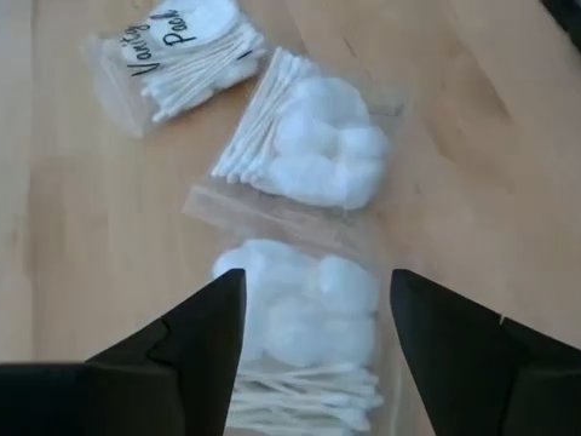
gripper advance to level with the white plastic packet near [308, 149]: 96 millimeters
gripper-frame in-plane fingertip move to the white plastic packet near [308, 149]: right 1 millimeter, then up 23 millimeters
